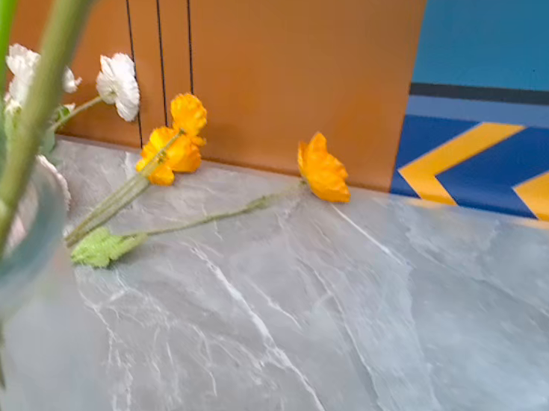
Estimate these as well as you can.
(1) Check whether pixel 426,257 lies at a greater depth than pixel 107,359.
Solution: Yes
(2) What's the range from the camera to pixel 283,31? Measure in inches. A rough figure will do.
Solution: 20 in
(3) Distance of pixel 377,259 from the lens? Measure in inches. A rough figure will do.
Solution: 16 in
(4) From this vantage point, how far off is pixel 413,223? Measure in inches. A rough figure will do.
Solution: 18 in
